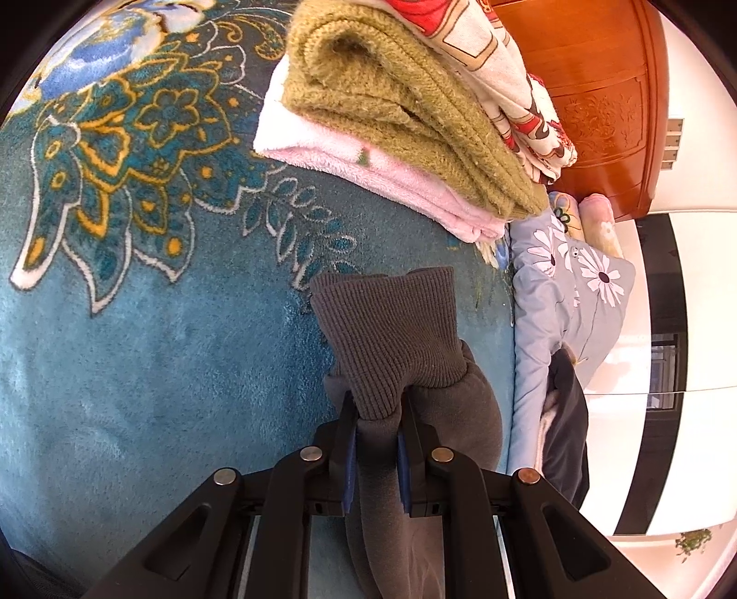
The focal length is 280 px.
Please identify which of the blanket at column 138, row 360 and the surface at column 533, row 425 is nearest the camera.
the blanket at column 138, row 360
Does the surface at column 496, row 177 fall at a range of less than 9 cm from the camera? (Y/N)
N
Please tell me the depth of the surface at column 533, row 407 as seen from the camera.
42.8 cm
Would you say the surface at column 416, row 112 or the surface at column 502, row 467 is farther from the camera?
the surface at column 502, row 467
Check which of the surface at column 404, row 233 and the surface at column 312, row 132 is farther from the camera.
the surface at column 404, row 233
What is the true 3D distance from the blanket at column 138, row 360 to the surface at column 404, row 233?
21.4 cm
